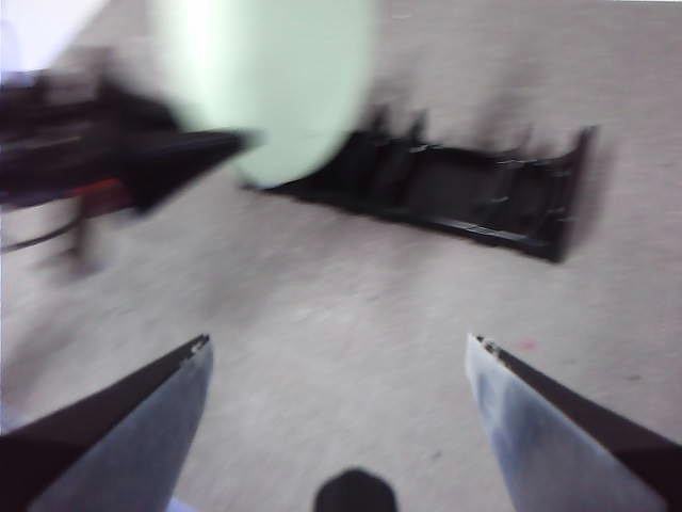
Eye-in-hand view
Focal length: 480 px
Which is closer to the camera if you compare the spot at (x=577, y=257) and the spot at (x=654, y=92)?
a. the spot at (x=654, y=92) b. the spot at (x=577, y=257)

b

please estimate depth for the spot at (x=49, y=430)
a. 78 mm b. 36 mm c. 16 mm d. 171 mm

a

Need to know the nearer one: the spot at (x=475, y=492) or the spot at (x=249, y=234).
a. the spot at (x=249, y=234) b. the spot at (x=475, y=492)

b

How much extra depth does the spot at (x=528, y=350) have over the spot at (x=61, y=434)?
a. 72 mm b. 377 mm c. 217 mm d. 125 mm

b

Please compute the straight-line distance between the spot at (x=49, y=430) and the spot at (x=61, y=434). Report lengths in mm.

3 mm

